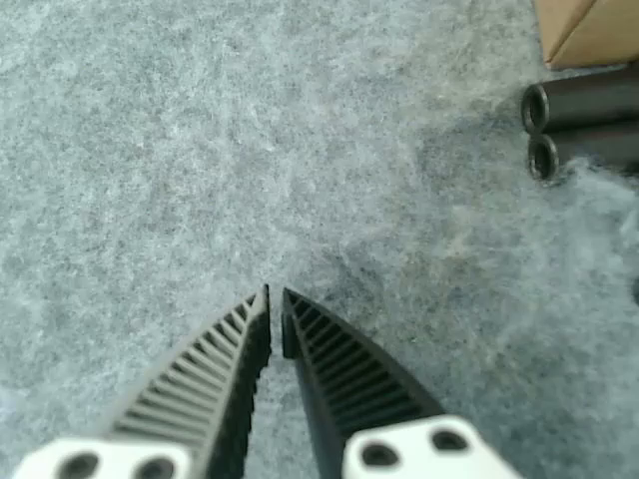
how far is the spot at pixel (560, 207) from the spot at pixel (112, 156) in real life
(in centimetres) 15.0 cm
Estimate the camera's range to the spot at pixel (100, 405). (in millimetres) 145 mm
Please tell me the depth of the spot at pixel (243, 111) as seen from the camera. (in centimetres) 15.6 cm
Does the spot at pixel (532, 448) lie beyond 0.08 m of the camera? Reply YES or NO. YES
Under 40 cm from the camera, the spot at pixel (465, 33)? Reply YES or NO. YES
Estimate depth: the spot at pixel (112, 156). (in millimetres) 159 mm
